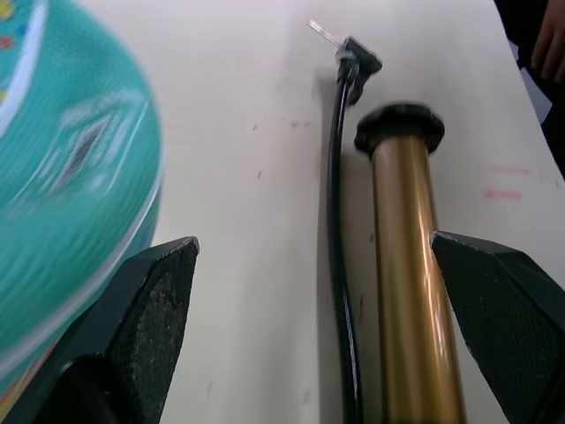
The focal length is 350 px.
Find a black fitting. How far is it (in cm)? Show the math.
Location: (395, 119)
Opposite edges: (358, 131), (443, 126)
Size in the image = √((443 - 358)² + (131 - 126)²) = 85 px
Real size ≈ 4.3 cm
Depth = focal length × real size / size in the image = 350 × 4.3 / 85 = 17.7 cm
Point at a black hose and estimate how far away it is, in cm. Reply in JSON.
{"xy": [348, 348], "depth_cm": 14.4}
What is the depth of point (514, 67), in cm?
25.9
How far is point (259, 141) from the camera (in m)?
0.211
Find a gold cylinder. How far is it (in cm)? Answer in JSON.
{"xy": [420, 371], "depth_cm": 12.8}
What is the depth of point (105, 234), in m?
0.097
